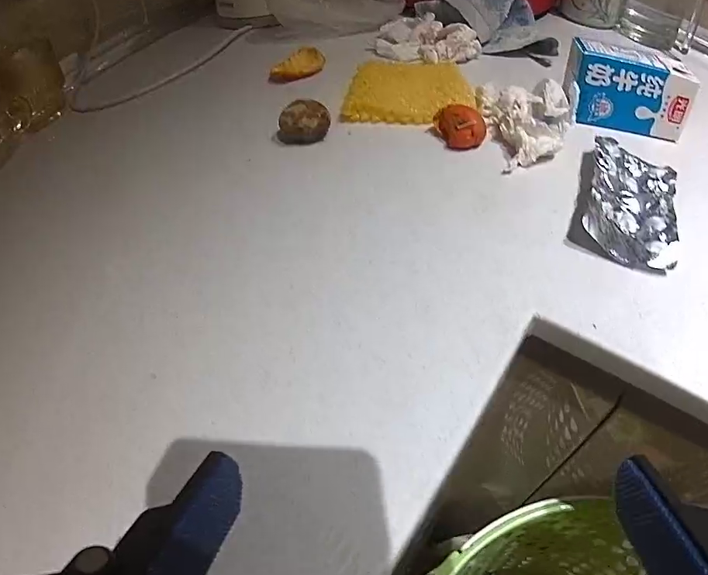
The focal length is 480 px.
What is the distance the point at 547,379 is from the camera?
27.4 centimetres

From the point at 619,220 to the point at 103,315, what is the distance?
1.040 feet

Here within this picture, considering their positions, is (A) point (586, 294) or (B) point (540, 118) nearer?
(A) point (586, 294)

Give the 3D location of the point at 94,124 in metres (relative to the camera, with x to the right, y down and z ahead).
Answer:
(-0.267, -0.168, 0.414)

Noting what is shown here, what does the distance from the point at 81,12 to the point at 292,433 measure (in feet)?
1.87

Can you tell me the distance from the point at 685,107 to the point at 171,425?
0.43m

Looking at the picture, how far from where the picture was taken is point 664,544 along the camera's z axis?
0.233ft

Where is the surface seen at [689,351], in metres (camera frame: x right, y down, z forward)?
(0.177, 0.031, 0.207)

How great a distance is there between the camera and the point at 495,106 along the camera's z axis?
336 mm

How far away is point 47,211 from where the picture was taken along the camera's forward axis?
32.9 cm

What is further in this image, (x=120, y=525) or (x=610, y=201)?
(x=610, y=201)

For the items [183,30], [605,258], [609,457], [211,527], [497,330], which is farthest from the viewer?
[183,30]

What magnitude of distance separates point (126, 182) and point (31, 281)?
0.10m

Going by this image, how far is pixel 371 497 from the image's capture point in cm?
18.0

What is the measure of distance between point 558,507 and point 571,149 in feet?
0.90

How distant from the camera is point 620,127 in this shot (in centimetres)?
33.7

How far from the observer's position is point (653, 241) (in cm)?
24.6

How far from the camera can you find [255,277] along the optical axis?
260mm

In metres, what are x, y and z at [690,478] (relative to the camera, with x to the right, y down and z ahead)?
(0.234, 0.132, 0.255)

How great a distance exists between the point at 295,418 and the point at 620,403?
192mm

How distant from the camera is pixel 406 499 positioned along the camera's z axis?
178 mm

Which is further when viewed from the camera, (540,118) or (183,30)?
(183,30)

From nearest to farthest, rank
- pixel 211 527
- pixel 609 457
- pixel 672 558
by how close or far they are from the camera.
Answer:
pixel 672 558 < pixel 211 527 < pixel 609 457
